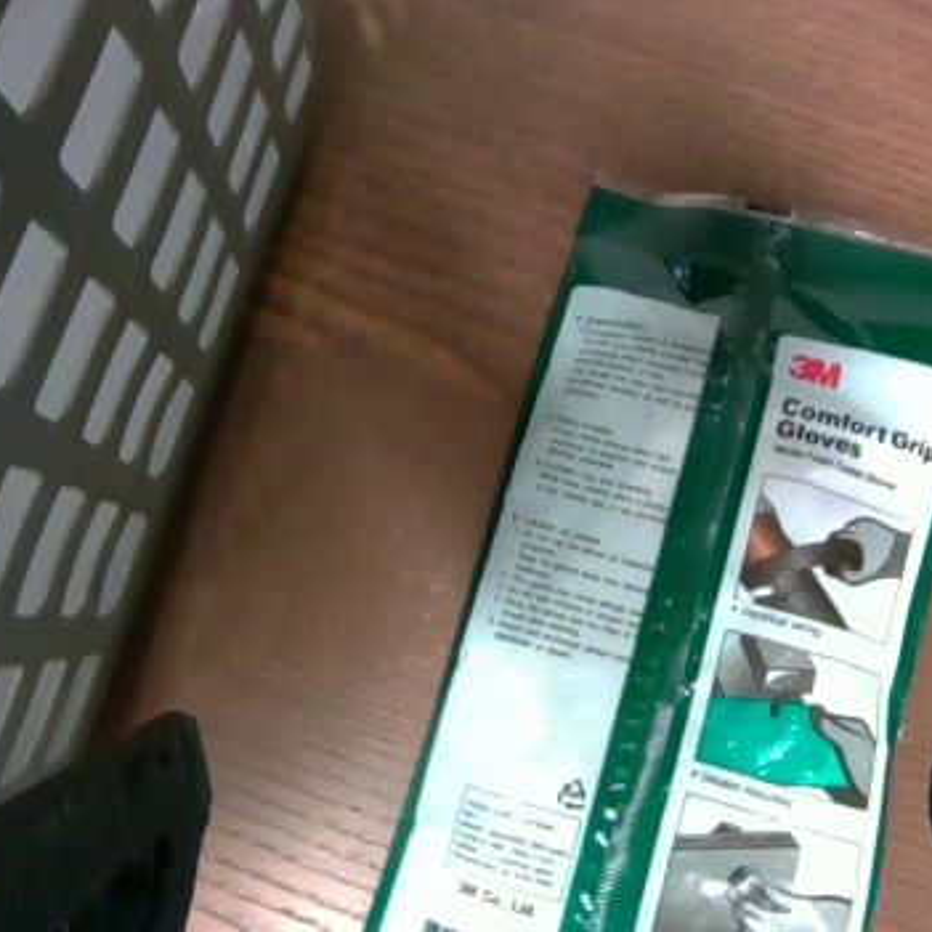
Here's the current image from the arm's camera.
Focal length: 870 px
The axial distance from the jaws to the packet seen at (x=649, y=795) is 106 mm.
Centering the claw on the packet seen at (x=649, y=795) means moving it 25 mm right and 121 mm down.
